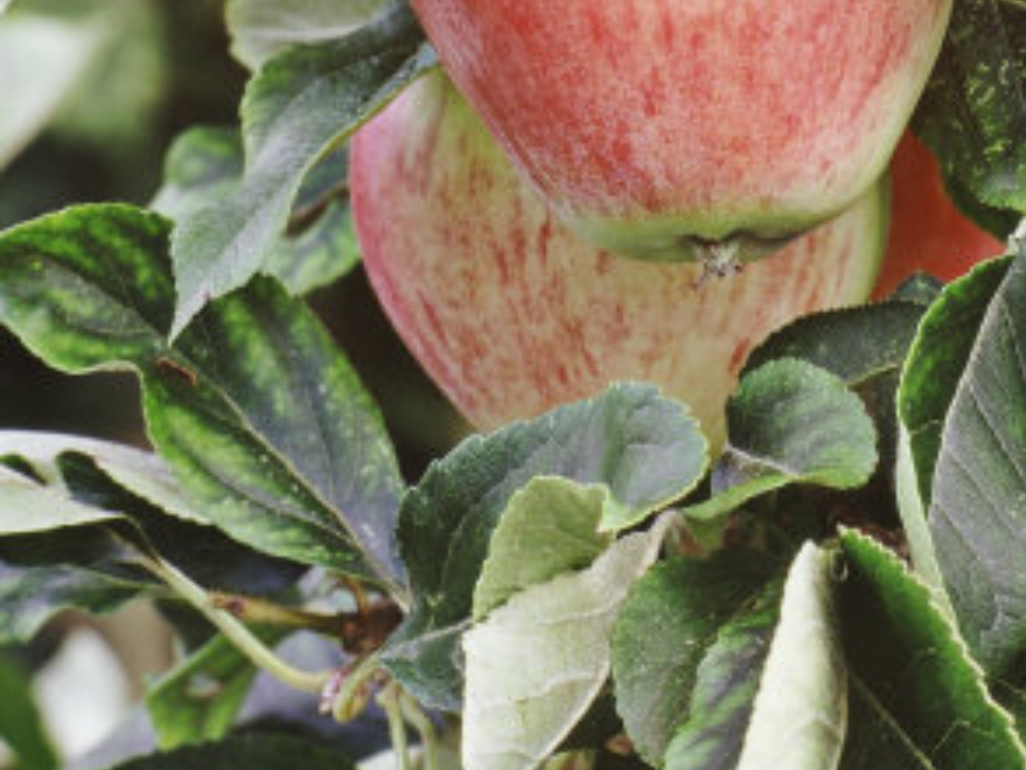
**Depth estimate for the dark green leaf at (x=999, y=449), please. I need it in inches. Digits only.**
16.1

